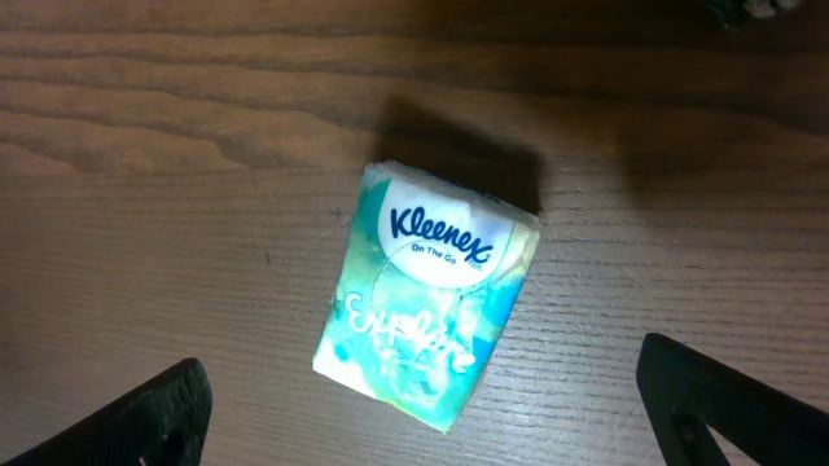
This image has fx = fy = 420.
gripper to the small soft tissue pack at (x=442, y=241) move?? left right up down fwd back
0.01 m right, 0.02 m up, 0.03 m forward
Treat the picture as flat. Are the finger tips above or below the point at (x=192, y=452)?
above
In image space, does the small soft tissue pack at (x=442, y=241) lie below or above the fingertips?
above
